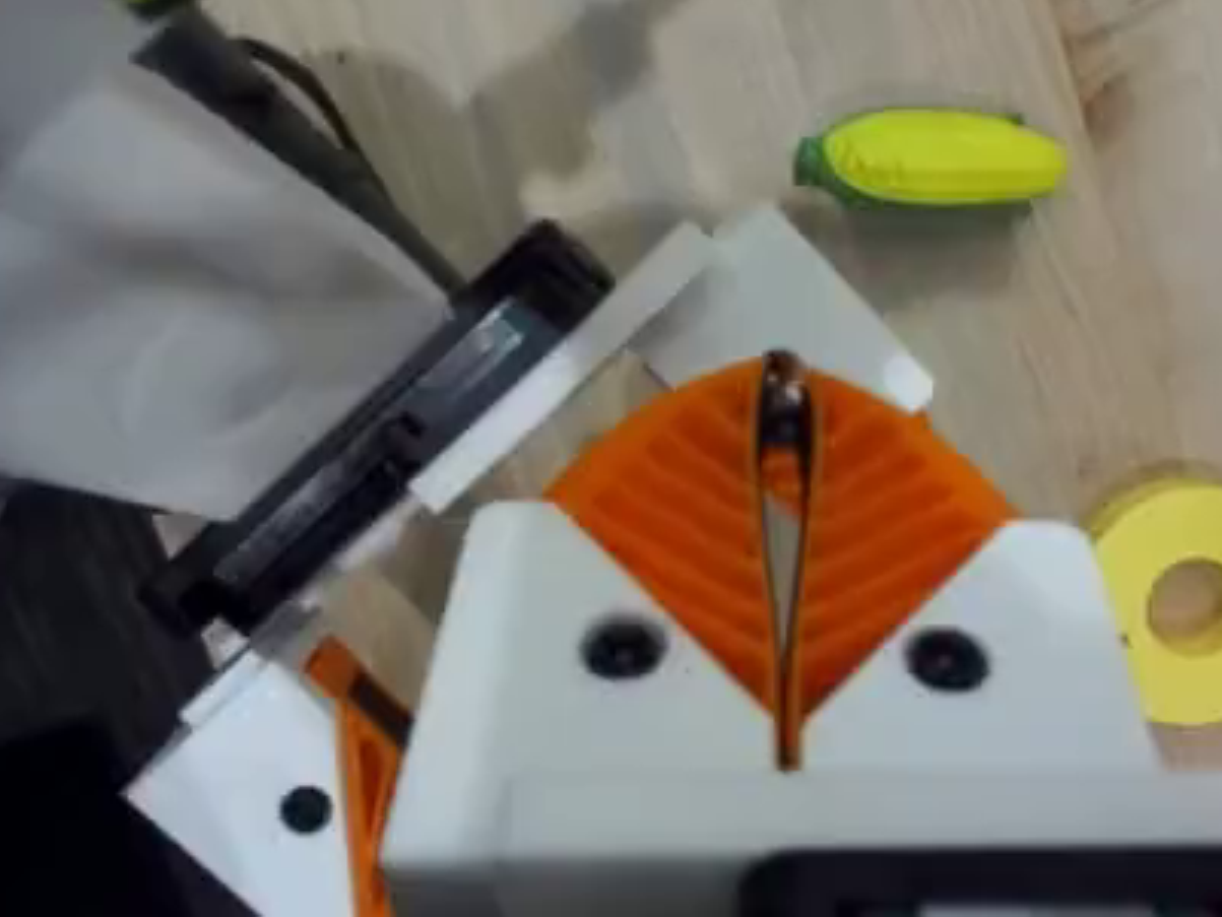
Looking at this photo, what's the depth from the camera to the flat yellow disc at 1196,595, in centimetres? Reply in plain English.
The range from the camera to the flat yellow disc at 1196,595 is 41.2 cm.

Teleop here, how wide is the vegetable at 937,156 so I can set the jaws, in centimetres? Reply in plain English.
The estimated width of the vegetable at 937,156 is 3.3 cm.

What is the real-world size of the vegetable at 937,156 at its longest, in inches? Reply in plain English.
From one end to the other, the vegetable at 937,156 is roughly 3.6 in.

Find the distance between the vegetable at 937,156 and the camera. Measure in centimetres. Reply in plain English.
Relative to the camera, the vegetable at 937,156 sits at a depth of 36.1 cm.

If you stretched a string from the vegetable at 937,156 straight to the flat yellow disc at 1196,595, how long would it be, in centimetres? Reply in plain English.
The estimated distance from the flat yellow disc at 1196,595 to the vegetable at 937,156 is 19.2 cm.

